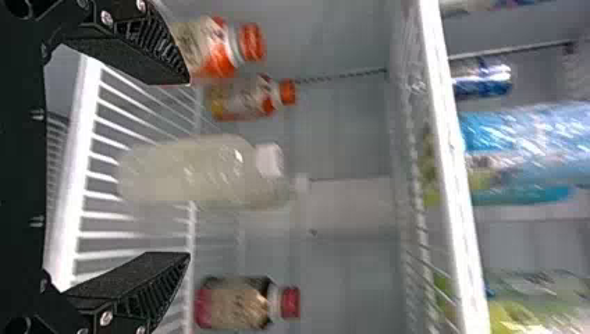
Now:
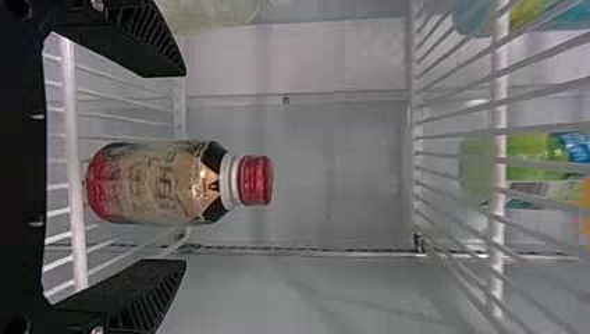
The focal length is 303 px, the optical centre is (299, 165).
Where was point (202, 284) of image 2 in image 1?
out of view
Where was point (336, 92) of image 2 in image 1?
[348, 229]
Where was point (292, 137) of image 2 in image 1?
[318, 260]
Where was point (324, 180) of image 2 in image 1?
[343, 294]
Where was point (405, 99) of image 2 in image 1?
[398, 233]
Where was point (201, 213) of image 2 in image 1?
[257, 325]
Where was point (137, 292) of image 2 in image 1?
on the gripper
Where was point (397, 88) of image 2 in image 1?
[391, 226]
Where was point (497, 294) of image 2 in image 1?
out of view
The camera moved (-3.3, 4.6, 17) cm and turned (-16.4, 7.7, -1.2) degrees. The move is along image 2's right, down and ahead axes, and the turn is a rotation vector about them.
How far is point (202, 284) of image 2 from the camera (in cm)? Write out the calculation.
In image 1: out of view, so can't triangulate
Estimated depth ≈ 27.6 cm
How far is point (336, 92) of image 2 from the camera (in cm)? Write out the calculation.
In image 1: (348, 229)
Lens distortion: small
Without the rotation = (348, 229) rotated by (16.4, -7.7, 1.2) degrees = (306, 141)
Disparity in y = 141 − 92 = 49 px
Pixels from centre = 141 − 165 = -24 px
Depth = (focal length × move down − pixels from centre × move ahead) ÷ disparity = (303 × 4.6 − (-24) × 17) ÷ 49 = (1393.8 − (-408)) ÷ 49 = 1801.8 ÷ 49 = 36.8 cm
